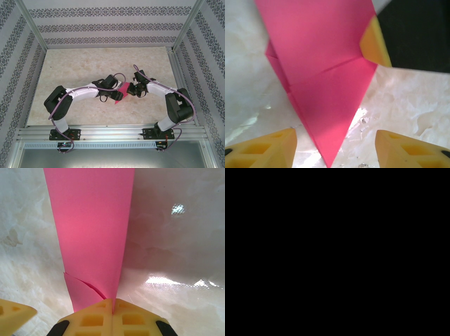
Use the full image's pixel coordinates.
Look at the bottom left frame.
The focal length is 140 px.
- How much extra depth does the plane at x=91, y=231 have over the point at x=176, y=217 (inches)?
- 1.6 inches
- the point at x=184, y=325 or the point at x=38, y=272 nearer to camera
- the point at x=184, y=325
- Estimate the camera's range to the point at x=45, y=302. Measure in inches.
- 8.9 inches
